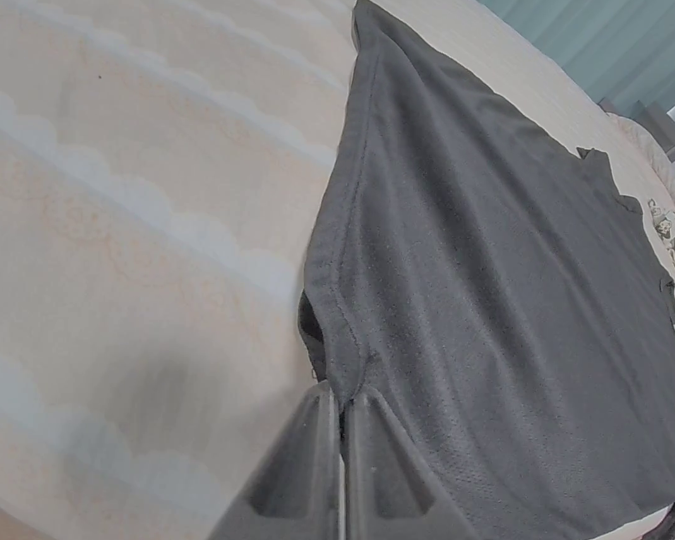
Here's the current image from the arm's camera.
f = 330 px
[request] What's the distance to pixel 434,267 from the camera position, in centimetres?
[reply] 15.8 centimetres.
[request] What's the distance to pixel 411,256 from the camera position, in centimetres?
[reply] 15.3 centimetres.
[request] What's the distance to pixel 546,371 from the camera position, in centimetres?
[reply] 16.2 centimetres.
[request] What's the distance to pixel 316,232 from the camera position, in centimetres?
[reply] 13.9 centimetres.
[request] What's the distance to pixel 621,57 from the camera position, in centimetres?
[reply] 111.4 centimetres.
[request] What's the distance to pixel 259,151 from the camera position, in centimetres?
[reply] 14.7 centimetres.
